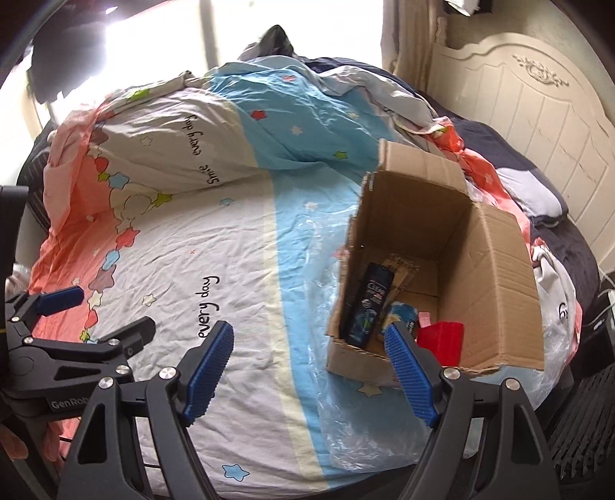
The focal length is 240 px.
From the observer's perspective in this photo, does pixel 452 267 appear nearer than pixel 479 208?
No

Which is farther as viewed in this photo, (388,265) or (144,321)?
(388,265)

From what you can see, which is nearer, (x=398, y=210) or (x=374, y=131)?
(x=398, y=210)

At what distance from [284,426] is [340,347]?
6.84 inches

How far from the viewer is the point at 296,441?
0.799 ft

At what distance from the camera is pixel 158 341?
319 mm

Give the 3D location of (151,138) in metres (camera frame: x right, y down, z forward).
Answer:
(-0.389, -0.309, 0.430)

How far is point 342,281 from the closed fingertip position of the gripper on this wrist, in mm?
83

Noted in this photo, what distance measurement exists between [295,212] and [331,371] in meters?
0.322

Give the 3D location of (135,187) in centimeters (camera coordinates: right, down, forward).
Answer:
(-46.9, -20.7, 49.0)

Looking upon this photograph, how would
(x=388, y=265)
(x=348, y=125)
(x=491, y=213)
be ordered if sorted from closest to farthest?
(x=491, y=213) → (x=388, y=265) → (x=348, y=125)

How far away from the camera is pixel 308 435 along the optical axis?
24.8cm

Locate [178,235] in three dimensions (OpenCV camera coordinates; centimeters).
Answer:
(-28.4, -6.0, 46.1)

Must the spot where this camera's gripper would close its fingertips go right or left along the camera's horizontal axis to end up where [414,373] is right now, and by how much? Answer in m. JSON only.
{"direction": "right", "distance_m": 0.041}

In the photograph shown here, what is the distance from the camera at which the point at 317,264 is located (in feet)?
1.238

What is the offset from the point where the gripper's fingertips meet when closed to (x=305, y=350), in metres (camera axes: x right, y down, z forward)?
(-0.005, 0.086, 0.189)

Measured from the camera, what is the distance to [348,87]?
1.688 ft

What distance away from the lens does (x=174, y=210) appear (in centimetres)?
51.4

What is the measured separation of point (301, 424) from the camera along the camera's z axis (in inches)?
10.18

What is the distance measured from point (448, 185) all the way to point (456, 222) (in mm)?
68

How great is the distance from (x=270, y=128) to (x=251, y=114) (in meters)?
0.057

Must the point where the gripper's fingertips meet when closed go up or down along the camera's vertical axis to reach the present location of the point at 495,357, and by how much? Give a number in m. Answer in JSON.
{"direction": "down", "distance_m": 0.051}

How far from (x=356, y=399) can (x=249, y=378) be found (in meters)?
0.148

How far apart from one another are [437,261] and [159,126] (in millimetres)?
704

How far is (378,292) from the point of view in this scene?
1.053ft

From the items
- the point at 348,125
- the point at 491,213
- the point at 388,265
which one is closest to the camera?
the point at 491,213

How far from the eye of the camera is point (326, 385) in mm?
287
